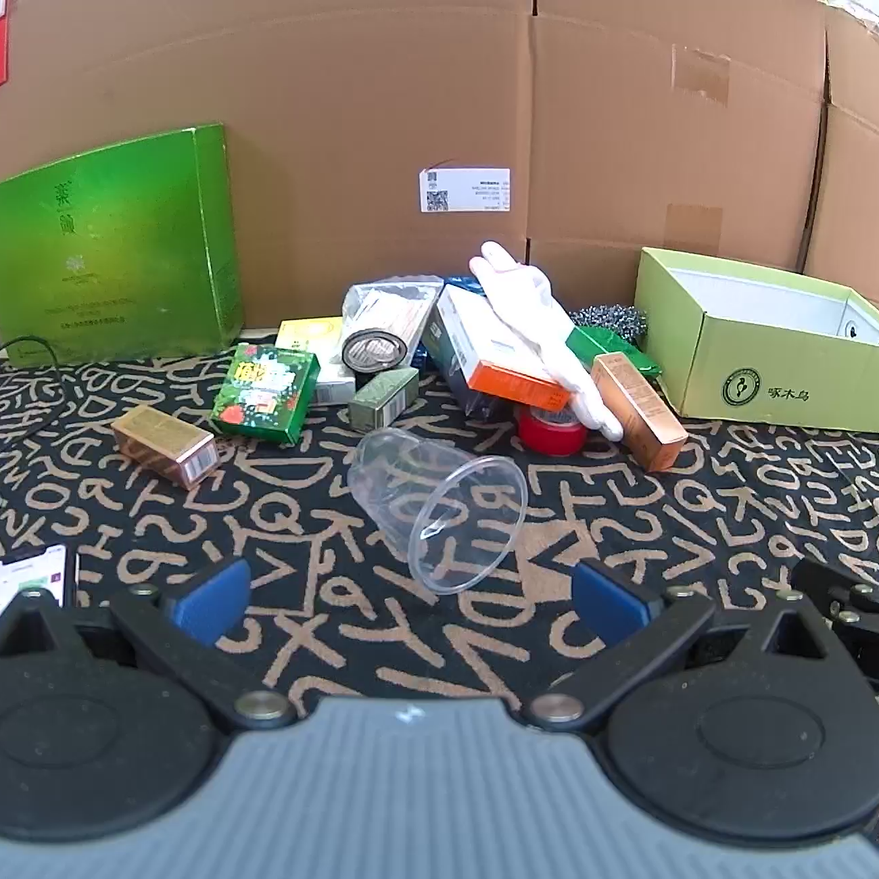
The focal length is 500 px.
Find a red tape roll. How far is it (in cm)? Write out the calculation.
Pixel: (550, 430)
Edge pixels: (517, 429), (587, 434)
Apparent span = √((587 - 517)² + (434 - 429)²) = 70 px
Actual span ≈ 4.7 cm
Depth = focal length · actual span / apparent span = 500 · 4.7 / 70 = 33.6 cm
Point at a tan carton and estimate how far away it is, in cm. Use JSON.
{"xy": [641, 413], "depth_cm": 29.8}
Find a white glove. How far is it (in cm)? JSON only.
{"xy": [543, 339], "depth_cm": 32.6}
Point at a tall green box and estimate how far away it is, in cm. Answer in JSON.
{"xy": [103, 251], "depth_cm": 36.7}
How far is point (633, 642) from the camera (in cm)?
7.5
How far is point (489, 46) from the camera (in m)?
0.33
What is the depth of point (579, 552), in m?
0.25
